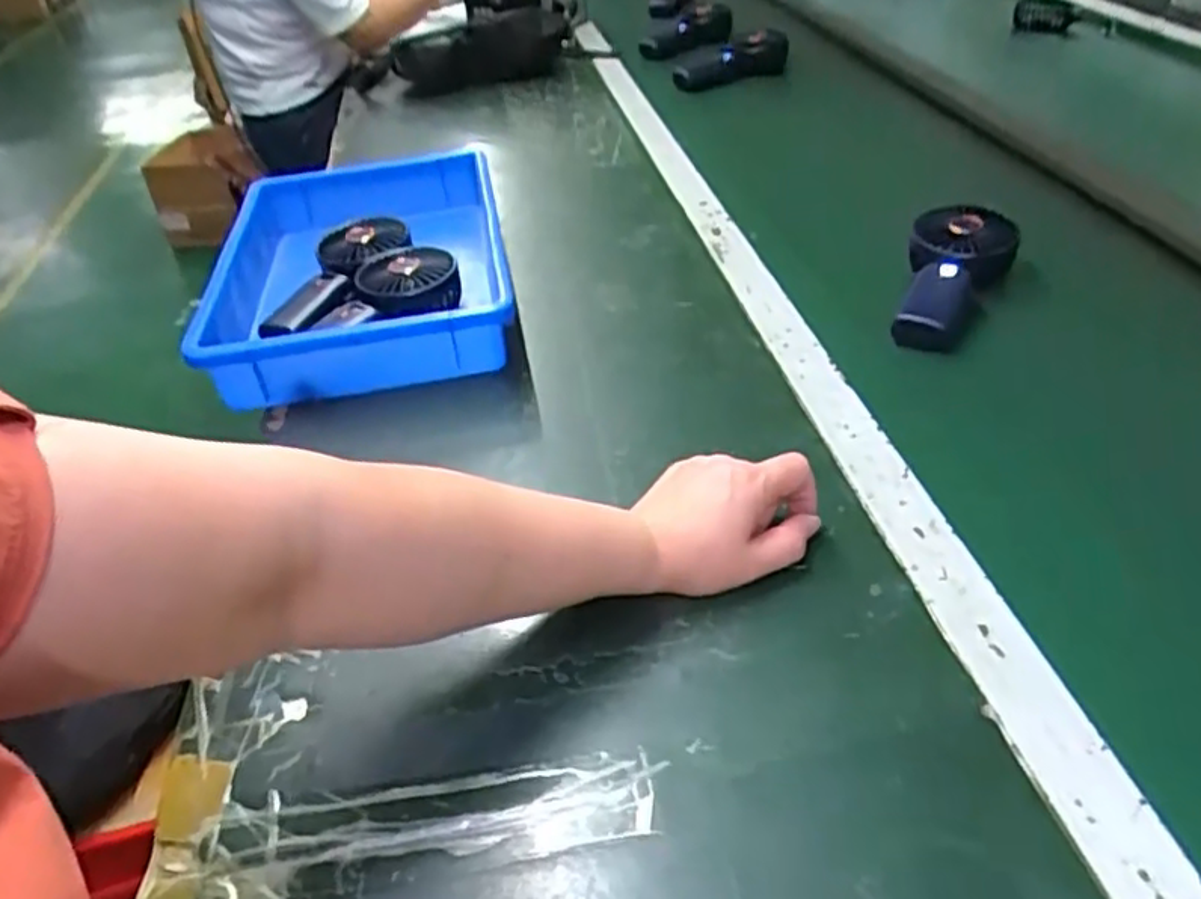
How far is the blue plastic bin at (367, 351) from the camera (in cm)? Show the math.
Endpoints: (180, 343), (514, 292)
Real size ~ 30.9 cm
Apparent size = sqrt((514 - 180)**2 + (343 - 292)**2) = 338 px
Focal length ~ 860 px
Depth = focal length * real size / apparent size = 860 * 30.9 / 338 = 78.6 cm
